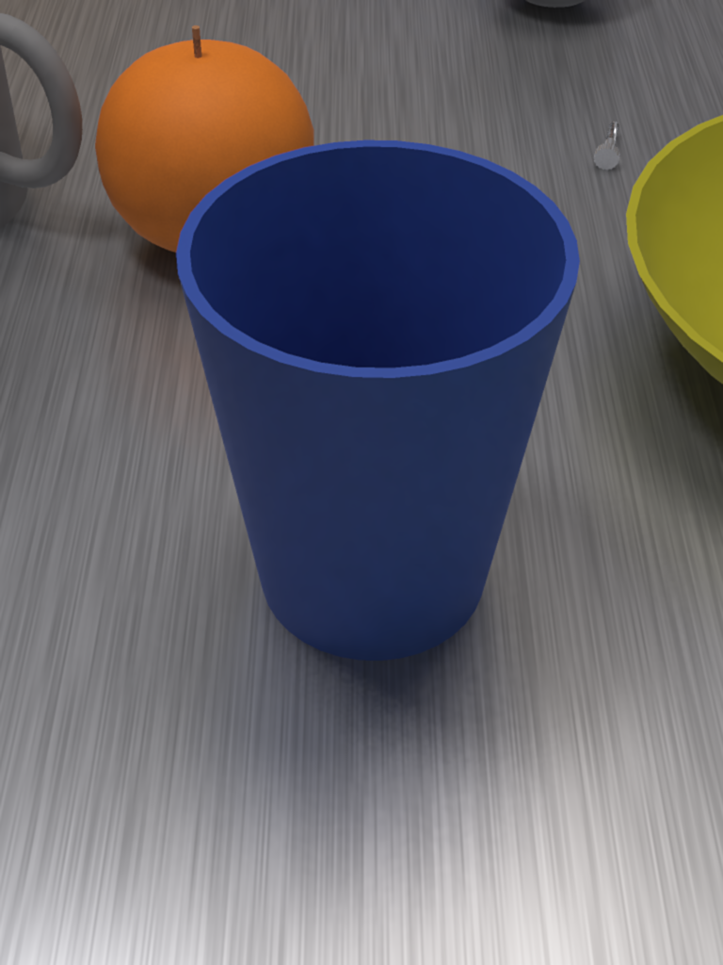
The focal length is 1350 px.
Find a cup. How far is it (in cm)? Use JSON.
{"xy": [376, 449], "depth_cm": 28.8}
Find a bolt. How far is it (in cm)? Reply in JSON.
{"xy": [608, 150], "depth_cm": 52.0}
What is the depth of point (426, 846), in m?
0.32
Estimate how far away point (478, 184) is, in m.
0.33
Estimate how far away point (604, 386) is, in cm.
43.6
